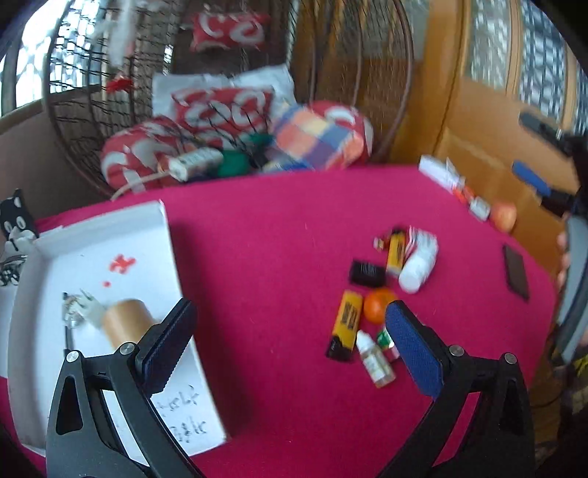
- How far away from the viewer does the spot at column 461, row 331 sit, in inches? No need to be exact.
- 9 in or so.
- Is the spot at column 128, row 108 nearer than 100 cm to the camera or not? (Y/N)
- Y
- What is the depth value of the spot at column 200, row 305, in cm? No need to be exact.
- 22 cm from the camera.
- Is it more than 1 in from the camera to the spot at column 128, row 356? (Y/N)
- Y
